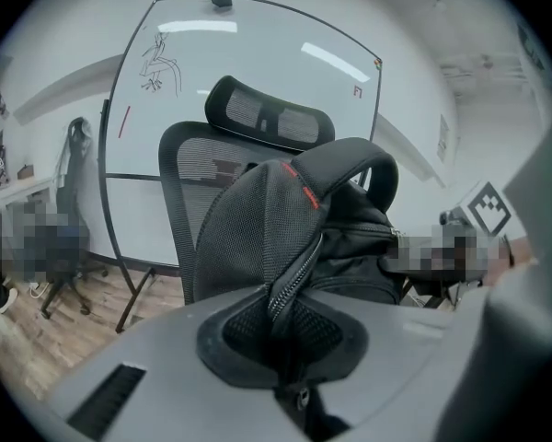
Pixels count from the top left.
Camera distance of the spot at x=244, y=193? Answer in a sentence. -> Along the camera's viewing axis, the spot at x=244, y=193 is 11.1cm out.
depth from camera for the spot at x=303, y=87
Answer in a sentence. -> The scene depth at the spot at x=303, y=87 is 40.1cm.
please estimate depth for the spot at x=387, y=242
Answer in a sentence. -> In camera coordinates, the spot at x=387, y=242 has a depth of 15.1cm.
Which is farther out, the spot at x=240, y=225 or the spot at x=259, y=140? Answer in a sentence. -> Out of the spot at x=240, y=225 and the spot at x=259, y=140, the one further from the camera is the spot at x=259, y=140.
How much distance separates the camera from the spot at x=164, y=207? Answer in a sentence. -> The image puts the spot at x=164, y=207 at a depth of 67.5cm.
